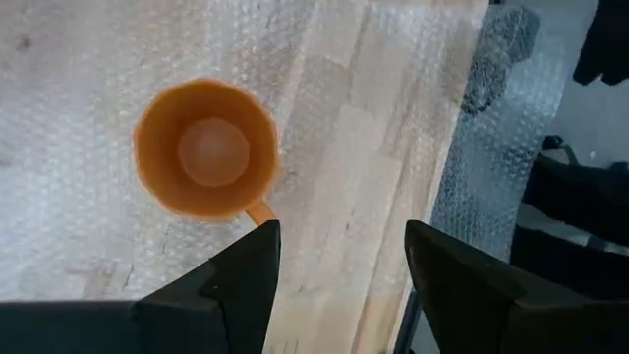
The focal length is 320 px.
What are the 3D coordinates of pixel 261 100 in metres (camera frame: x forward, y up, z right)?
(0.300, 0.075, -0.052)

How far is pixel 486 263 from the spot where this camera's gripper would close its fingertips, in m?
0.046

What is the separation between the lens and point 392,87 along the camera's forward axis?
336mm

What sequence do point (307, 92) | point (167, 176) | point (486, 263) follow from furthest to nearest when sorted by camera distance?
point (307, 92) → point (167, 176) → point (486, 263)

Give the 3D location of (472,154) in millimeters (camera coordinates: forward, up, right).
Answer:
(368, 29, 180)

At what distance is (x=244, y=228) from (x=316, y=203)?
0.075m

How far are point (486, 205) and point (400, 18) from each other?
0.771 feet

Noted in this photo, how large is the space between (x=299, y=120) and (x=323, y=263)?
0.482 ft

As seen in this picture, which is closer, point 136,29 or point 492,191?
point 136,29

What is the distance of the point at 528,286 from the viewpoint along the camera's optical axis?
6.3 centimetres

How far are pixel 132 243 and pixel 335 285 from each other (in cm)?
19.9

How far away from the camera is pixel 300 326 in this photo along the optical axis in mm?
327

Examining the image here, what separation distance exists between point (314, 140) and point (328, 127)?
0.066 feet

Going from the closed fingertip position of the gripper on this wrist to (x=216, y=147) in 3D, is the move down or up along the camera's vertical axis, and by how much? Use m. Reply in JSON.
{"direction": "up", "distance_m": 0.049}

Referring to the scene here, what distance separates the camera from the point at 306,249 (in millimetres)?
323

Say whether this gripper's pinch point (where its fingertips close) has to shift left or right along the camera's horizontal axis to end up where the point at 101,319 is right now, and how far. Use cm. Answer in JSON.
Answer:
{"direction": "left", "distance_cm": 3.4}

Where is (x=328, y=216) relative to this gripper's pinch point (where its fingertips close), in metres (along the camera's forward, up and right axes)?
(0.217, -0.019, 0.002)

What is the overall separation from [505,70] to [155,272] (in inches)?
16.19

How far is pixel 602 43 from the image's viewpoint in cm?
24.1

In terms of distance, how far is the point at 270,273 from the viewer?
0.093m

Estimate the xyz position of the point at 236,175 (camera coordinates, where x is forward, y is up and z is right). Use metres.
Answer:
(0.295, 0.004, -0.075)

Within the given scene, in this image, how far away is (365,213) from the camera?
338mm

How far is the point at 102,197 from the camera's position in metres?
0.270

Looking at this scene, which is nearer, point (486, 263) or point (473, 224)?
point (486, 263)

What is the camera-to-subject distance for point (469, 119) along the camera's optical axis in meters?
0.364

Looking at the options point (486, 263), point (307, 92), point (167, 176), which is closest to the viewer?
point (486, 263)

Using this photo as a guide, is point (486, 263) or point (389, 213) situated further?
point (389, 213)
